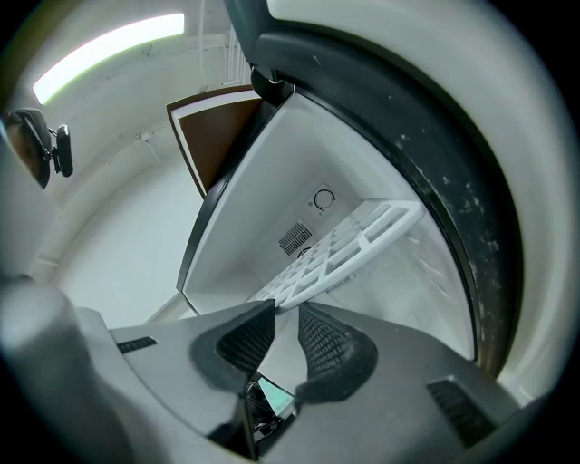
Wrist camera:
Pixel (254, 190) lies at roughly 6 in from the camera.
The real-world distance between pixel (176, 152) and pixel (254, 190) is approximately 87 in.
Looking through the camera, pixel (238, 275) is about 14 in away.
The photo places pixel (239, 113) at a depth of 3 in.
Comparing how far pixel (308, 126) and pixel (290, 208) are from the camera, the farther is pixel (290, 208).
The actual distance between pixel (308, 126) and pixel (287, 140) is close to 1 in.
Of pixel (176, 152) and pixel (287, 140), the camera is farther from pixel (176, 152).
